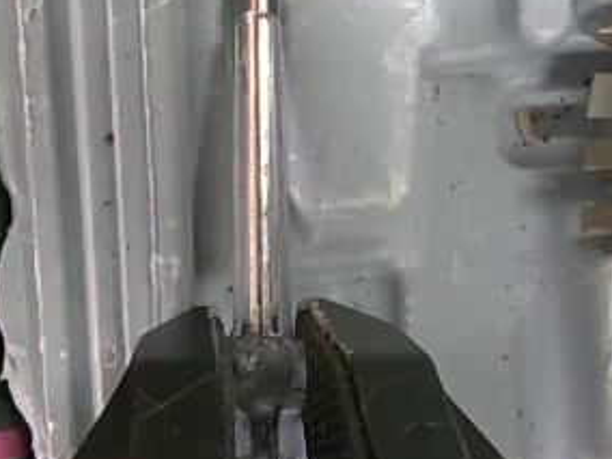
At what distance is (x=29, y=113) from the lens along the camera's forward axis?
103mm

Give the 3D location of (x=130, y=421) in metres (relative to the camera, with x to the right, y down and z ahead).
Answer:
(-0.015, 0.017, 0.072)

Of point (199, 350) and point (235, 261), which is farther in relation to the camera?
point (235, 261)

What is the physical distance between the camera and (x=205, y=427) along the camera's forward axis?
7.1cm

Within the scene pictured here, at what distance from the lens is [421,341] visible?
120 mm

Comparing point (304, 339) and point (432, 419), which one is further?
point (304, 339)

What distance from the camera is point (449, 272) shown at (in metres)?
0.12

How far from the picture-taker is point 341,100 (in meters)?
0.11

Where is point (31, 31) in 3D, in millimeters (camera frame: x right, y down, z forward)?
(-34, -25, 103)

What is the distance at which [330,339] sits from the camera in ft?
0.29

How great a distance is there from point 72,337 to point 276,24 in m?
0.05

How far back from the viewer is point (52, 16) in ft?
0.34

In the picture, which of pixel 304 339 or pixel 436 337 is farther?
pixel 436 337

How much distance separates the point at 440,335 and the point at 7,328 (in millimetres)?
59

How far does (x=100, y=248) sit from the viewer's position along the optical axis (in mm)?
104

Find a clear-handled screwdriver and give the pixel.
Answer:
[246, 72]

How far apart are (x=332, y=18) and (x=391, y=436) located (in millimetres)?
57

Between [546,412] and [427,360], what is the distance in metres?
0.05
